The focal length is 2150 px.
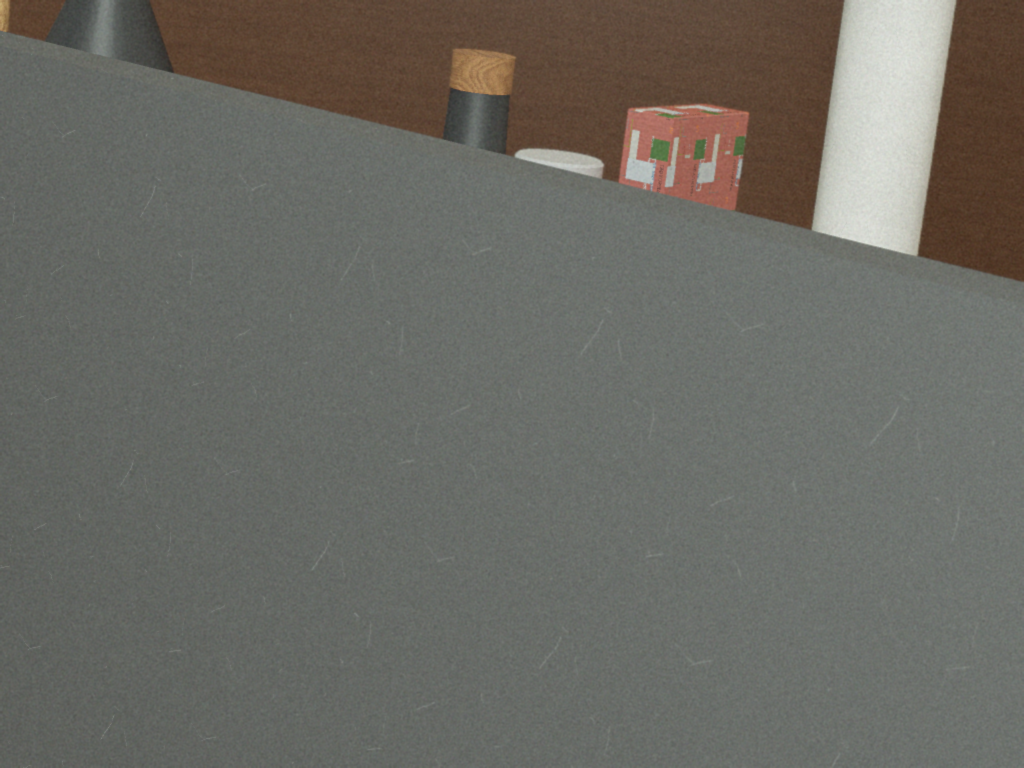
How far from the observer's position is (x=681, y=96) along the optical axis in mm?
4078

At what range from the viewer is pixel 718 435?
421mm

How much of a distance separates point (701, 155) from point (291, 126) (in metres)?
0.956

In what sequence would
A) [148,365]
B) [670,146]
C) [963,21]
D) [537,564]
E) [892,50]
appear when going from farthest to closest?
[963,21] → [670,146] → [892,50] → [148,365] → [537,564]

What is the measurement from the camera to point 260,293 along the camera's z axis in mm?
501

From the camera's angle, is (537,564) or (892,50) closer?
(537,564)

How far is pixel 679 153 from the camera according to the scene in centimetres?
140.0

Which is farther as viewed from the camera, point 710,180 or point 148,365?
point 710,180

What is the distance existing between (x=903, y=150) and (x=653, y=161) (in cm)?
49.5

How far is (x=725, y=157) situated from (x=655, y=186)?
0.075 metres

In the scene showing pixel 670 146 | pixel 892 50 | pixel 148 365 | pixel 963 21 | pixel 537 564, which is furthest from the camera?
pixel 963 21

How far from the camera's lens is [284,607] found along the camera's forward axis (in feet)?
1.667

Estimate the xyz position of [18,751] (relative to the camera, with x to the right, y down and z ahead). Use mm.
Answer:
(-134, 100, 584)

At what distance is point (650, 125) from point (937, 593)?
1.024m

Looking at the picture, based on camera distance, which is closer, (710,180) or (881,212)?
(881,212)

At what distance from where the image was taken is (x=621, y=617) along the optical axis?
0.442 m

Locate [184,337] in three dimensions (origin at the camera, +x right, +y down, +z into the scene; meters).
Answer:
(-0.079, -0.011, 0.520)

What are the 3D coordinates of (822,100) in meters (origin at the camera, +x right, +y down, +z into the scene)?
(0.588, -0.537, 4.064)

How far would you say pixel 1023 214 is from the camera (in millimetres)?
4095

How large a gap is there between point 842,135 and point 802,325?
529 millimetres

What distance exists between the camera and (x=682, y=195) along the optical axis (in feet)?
4.646

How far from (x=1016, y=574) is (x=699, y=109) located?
1.084 metres

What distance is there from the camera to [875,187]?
2.998ft
